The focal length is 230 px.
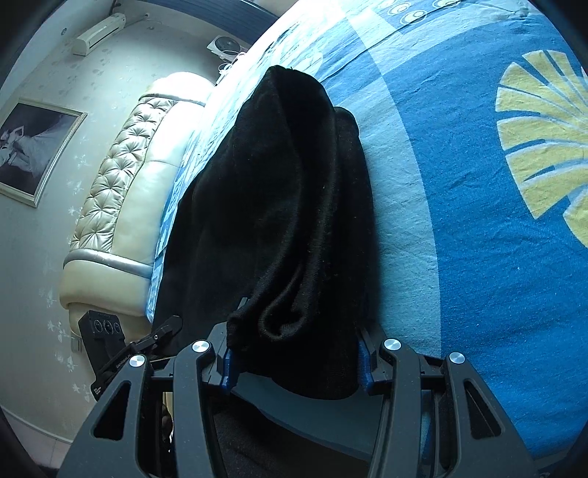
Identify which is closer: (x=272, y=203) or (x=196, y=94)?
(x=272, y=203)

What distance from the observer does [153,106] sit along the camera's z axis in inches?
45.86

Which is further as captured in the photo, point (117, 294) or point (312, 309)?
point (117, 294)

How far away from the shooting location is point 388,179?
0.379ft

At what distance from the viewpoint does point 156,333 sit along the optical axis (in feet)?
0.700

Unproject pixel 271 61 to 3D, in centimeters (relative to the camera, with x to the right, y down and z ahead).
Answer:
(-6.3, -45.7, 41.6)

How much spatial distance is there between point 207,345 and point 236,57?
8.166ft

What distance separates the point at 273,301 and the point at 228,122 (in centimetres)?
58.3

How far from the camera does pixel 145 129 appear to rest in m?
1.115

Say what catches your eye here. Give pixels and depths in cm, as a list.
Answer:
- cream tufted headboard (121, 191): 97.1 cm
- pants (287, 206): 12.0 cm

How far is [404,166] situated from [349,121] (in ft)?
0.156

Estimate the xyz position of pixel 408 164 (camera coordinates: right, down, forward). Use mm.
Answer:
(60, -44, 106)

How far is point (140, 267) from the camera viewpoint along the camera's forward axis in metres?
0.924

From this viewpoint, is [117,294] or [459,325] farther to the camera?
[117,294]

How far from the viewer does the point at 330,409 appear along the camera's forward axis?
10.2 cm

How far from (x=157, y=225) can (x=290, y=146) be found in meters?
1.191

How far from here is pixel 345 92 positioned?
0.534ft

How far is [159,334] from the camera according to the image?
214mm
